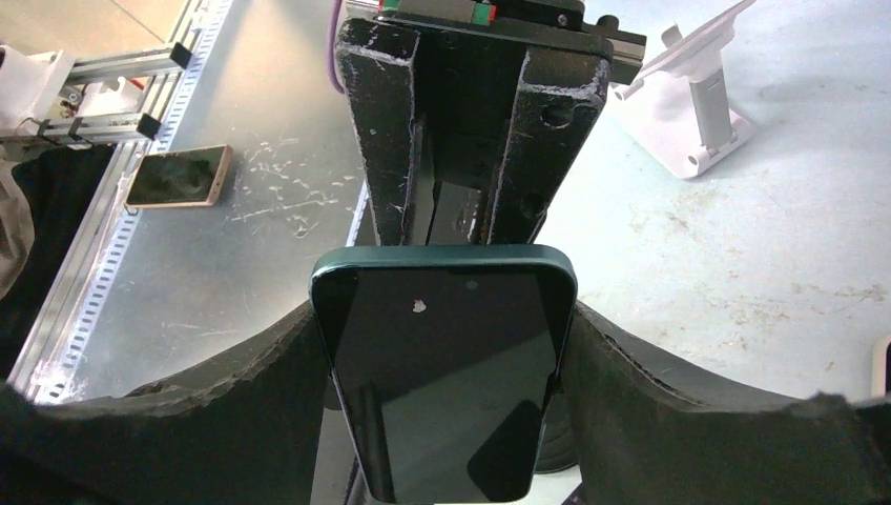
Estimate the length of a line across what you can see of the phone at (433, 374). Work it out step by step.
Real size ~ 6.7 cm
Edge pixels: (332, 374), (556, 374)
Size in the image = 556 - 332 = 224 px
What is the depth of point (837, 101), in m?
0.33
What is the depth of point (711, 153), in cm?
33.1
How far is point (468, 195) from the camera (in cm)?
41.8
